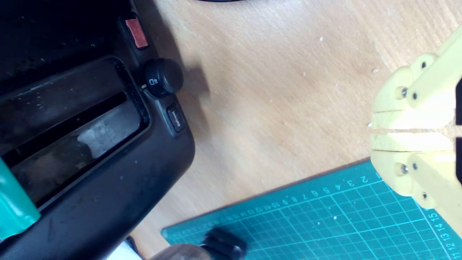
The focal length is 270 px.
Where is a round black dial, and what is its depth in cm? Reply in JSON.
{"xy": [163, 77], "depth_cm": 22.6}
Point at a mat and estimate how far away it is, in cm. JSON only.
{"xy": [325, 224], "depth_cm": 31.0}
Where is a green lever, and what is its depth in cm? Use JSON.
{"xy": [14, 206], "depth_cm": 11.7}
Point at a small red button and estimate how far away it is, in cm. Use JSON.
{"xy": [136, 33], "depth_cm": 22.9}
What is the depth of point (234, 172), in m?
0.339
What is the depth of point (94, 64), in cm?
19.3
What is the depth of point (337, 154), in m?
0.259
